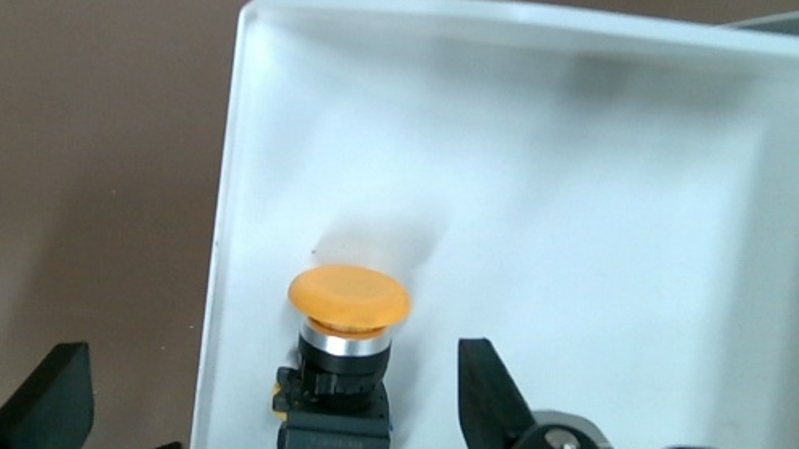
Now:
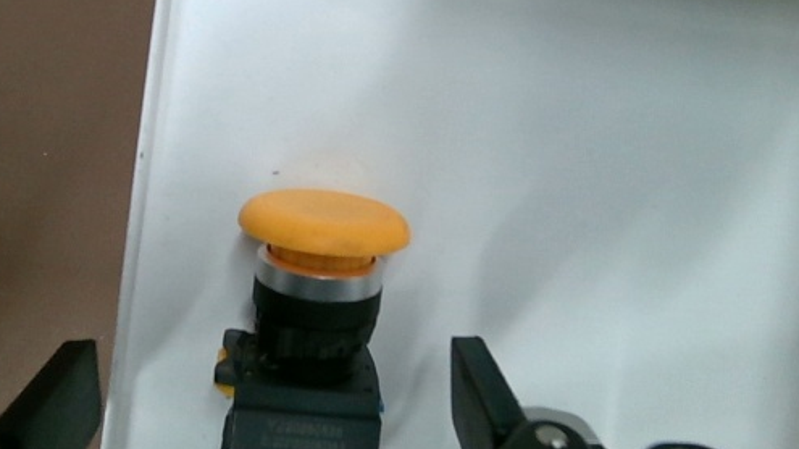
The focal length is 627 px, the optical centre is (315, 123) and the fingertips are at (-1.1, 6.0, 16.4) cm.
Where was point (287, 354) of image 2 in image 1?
[323, 391]
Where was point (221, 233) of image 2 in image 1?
[275, 296]
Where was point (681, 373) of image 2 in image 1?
[632, 402]
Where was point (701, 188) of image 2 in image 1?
[645, 260]
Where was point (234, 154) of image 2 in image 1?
[284, 238]
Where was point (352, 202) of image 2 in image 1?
[369, 280]
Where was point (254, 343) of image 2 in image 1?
[299, 379]
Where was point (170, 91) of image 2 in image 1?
[237, 194]
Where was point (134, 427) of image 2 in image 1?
[212, 436]
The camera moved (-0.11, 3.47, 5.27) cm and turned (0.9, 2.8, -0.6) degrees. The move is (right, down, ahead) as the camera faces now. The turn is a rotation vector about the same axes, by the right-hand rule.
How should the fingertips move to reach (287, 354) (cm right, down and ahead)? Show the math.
In image 1: (323, 391)
Lens distortion: small
With the camera's turn undone = (323, 391) rotated by (-0.9, -2.8, 0.6) degrees = (289, 403)
Disparity in y = 403 - 354 = 49 px
Pixels from centre = 403 - 123 = 280 px
Depth = (focal length * move down - pixels from centre * move ahead) / disparity = (627 * 3.47 - 280 * 5.27) / 49 = (2175.69 - 1475.6) / 49 = 700.09 / 49 = 14.3 cm
Right of the camera = (x - centre x) * depth / focal length = (287 - 315) * 14.3 / 627 = -0.6 cm
Down from the camera = (y - centre y) * depth / focal length = (354 - 123) * 14.3 / 627 = 5.3 cm
From the fingertips = (right, down, depth) - fingertips = (-0.6, 5.3, 14.3) - (-1.1, 6.0, 16.4) = (0.5, -0.7, -2.1) cm
Would closing now pinch that exact spot? yes
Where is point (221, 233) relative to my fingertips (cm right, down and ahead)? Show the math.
In image 1: (275, 296)
Lens distortion: small
With the camera's turn undone = (275, 296) rotated by (-0.9, -2.8, 0.6) degrees = (242, 307)
Disparity in y = 307 - 233 = 74 px
Pixels from centre = 307 - 123 = 184 px
Depth = (focal length * move down - pixels from centre * move ahead) / disparity = (627 * 3.47 - 184 * 5.27) / 74 = (2175.69 - 969.68) / 74 = 1206.01 / 74 = 16.3 cm
Right of the camera = (x - centre x) * depth / focal length = (221 - 315) * 16.3 / 627 = -2.4 cm
Down from the camera = (y - centre y) * depth / focal length = (233 - 123) * 16.3 / 627 = 2.9 cm
From the fingertips = (right, down, depth) - fingertips = (-2.4, 2.9, 16.3) - (-1.1, 6.0, 16.4) = (-1.3, -3.1, -0.1) cm
Would closing now pinch that exact spot? no
